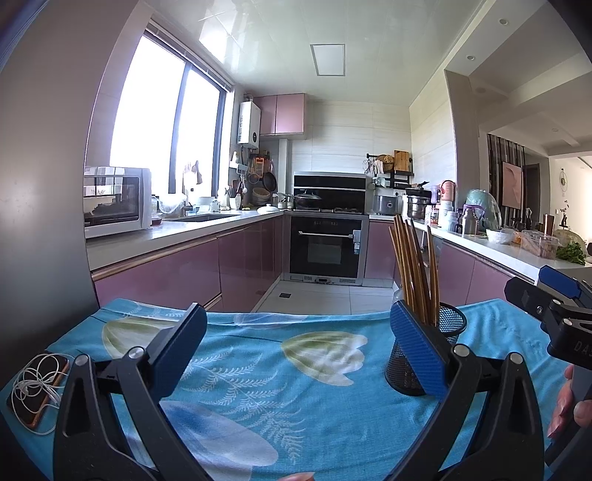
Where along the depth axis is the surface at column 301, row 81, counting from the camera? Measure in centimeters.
roughly 217.7cm
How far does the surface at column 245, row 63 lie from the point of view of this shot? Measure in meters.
roughly 1.729m
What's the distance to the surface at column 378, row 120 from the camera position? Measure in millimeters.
roughly 2603mm
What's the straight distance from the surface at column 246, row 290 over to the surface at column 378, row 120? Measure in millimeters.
roughly 2623mm
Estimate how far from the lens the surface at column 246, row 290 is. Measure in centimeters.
roughly 157.6cm
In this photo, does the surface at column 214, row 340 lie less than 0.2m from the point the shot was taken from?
nope
